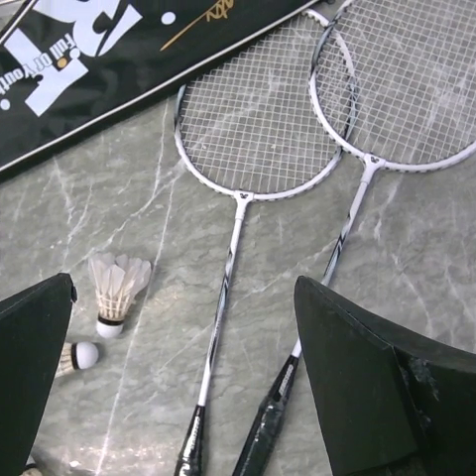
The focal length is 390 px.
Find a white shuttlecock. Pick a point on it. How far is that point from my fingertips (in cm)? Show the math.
Where the fingertips would meet: pixel (180, 284), depth ≈ 14.9 cm
White shuttlecock: pixel (80, 356), depth ≈ 38.5 cm
Ahead = object depth - fingertip depth = 38.5 - 14.9 = 23.6 cm
Right of the fingertips ≈ -10.8 cm
Down from the fingertips ≈ 10.1 cm
Distance = √(ahead² + right² + down²) = √(23.6² + (-10.8)² + 10.1²) = 27.8 cm
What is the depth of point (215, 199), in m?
0.423
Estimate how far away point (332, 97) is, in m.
0.424
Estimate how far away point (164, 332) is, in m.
0.401
